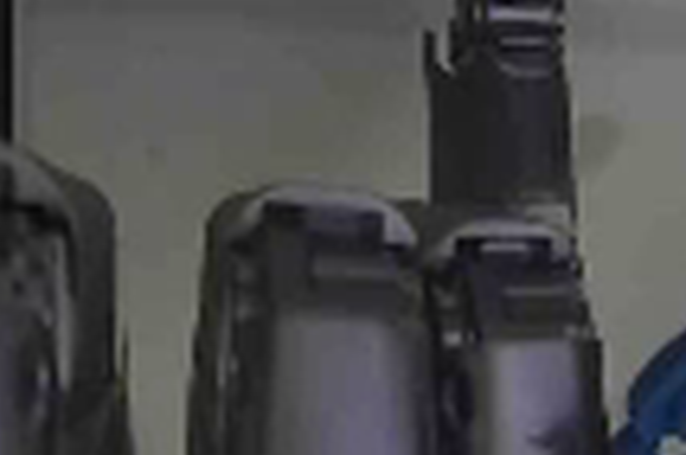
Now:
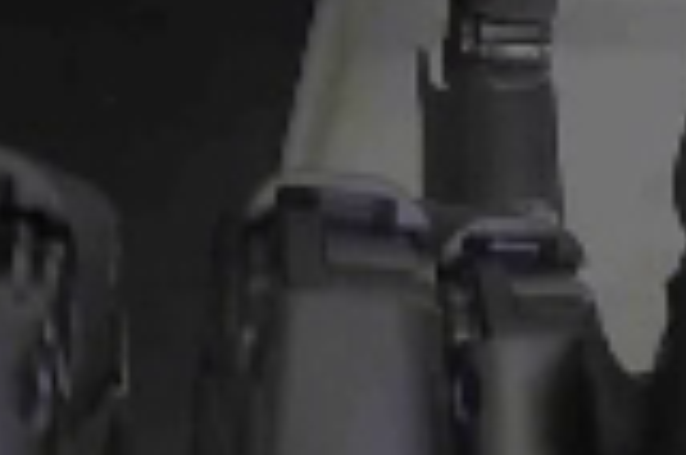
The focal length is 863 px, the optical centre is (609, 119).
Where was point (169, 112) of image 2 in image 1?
out of view
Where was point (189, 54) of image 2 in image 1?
out of view
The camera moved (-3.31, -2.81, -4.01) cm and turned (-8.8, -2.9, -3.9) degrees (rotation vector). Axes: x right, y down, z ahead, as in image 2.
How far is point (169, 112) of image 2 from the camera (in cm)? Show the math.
In image 1: out of view, so can't triangulate
Depth: about 17.2 cm
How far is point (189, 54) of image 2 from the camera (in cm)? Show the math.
In image 1: out of view, so can't triangulate
Depth: about 16.3 cm
